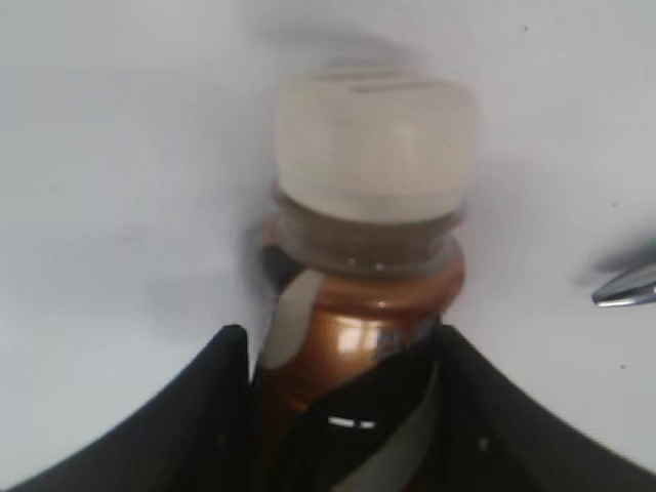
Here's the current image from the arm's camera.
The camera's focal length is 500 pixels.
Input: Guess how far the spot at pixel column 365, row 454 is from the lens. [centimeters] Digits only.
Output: 8.8
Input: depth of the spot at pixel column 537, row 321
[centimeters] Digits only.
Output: 13.2
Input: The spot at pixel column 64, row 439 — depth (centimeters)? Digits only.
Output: 16.3
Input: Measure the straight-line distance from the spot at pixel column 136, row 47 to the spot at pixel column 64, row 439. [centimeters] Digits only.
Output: 13.0
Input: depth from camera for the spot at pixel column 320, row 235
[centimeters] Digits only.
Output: 9.7
